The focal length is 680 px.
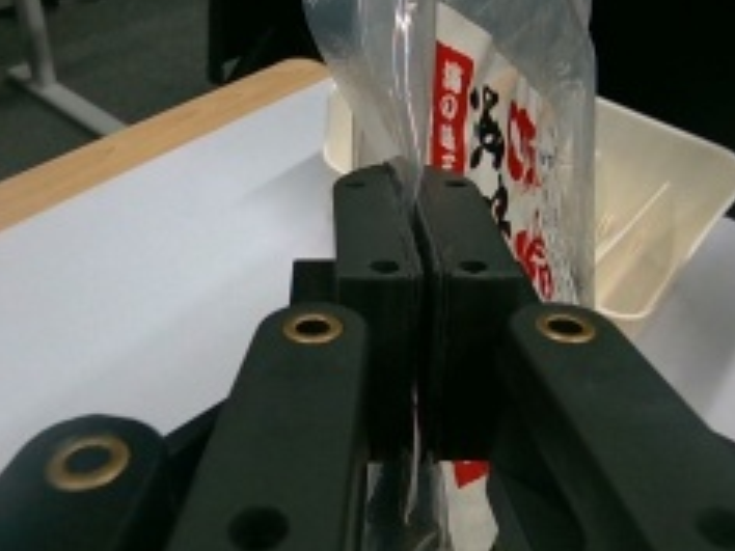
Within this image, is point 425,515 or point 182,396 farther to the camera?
point 182,396

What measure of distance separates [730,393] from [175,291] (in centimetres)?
32.7

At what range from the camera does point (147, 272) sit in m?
0.411

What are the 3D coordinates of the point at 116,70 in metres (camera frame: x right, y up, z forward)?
(-0.749, 0.613, 1.980)

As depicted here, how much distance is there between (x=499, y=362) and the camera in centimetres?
8.0

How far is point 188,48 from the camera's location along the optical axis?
7.028 ft

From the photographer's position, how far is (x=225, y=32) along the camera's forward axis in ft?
4.864

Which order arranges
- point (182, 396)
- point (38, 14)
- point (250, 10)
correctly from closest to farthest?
1. point (182, 396)
2. point (250, 10)
3. point (38, 14)

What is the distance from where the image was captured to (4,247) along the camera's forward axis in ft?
1.349

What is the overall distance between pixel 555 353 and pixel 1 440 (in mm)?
317

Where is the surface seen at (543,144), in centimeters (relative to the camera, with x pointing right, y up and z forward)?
(3.8, 2.8, 14.5)

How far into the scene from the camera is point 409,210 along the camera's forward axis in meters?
0.103

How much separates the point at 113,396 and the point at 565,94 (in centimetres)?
27.7

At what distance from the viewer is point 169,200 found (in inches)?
18.33

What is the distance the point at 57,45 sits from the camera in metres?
2.059

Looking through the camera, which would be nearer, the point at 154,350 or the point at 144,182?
the point at 154,350

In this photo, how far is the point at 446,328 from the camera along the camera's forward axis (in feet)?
0.278

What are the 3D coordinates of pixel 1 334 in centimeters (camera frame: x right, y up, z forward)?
(-19.8, -3.2, 36.1)

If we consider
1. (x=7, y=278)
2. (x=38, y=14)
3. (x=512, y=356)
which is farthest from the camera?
(x=38, y=14)

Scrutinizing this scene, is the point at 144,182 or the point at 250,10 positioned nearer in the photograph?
the point at 144,182

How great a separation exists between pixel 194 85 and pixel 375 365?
2.020 metres

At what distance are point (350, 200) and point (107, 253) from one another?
35.2 centimetres

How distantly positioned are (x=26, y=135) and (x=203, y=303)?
1.535 metres
